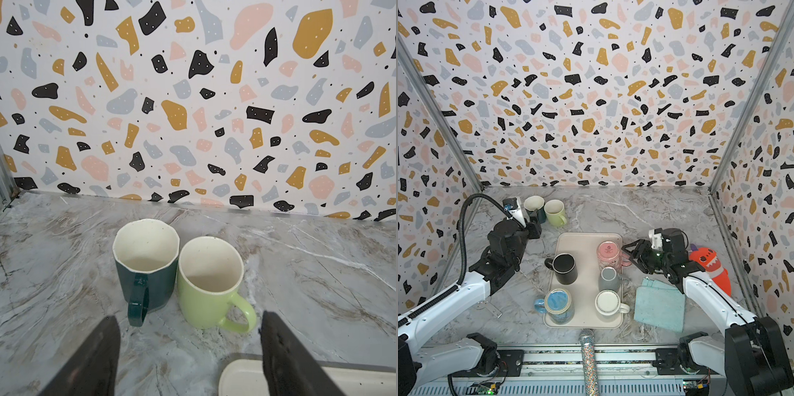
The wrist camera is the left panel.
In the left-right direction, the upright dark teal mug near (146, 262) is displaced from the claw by 2.5 in to the left.
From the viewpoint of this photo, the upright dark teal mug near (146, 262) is 14.4 in away.
